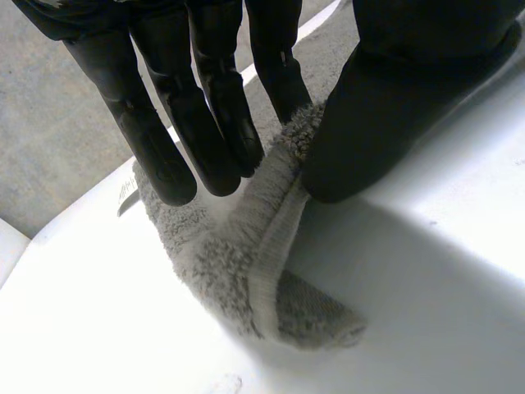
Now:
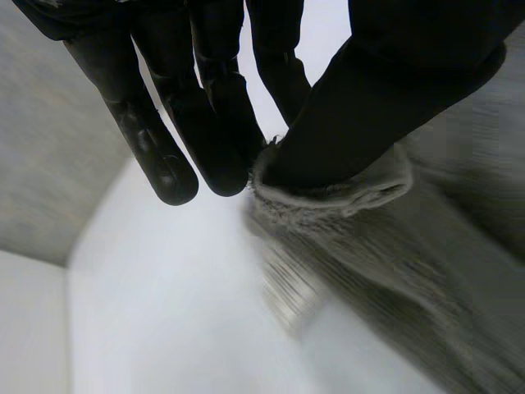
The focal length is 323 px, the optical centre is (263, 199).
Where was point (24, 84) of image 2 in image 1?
[58, 97]
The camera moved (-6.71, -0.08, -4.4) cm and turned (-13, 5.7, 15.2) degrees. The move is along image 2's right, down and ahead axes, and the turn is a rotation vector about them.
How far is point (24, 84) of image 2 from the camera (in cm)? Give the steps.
In image 1: (58, 97)
Lens distortion: small
Without the rotation = (58, 97) rotated by (13, -5.7, -15.2) degrees = (-46, 73)
Shift in x = -46 − 24 = -70 px
Pixels from centre = -46 − 263 = -309 px
Depth = (focal length × move right − pixels from centre × move ahead) / shift = (323 × (-6.71) − (-309) × (-4.4)) / (-70) = (-2167.33 − 1359.6) / (-70) = -3526.93 / (-70) = 50.4 cm
